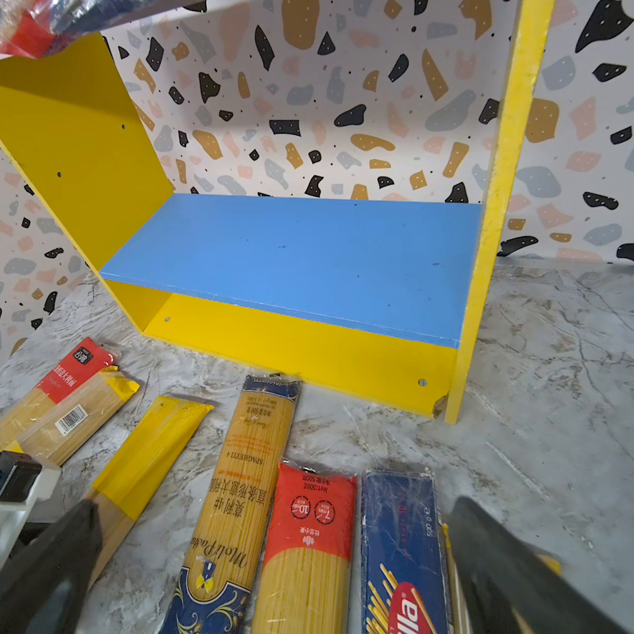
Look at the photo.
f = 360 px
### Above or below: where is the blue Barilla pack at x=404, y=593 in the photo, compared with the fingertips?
Below

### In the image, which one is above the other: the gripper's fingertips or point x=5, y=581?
The gripper's fingertips

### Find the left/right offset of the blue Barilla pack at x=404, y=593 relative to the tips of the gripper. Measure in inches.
Right by 4.2 in

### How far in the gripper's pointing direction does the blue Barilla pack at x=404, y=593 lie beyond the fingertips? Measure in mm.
About 100 mm

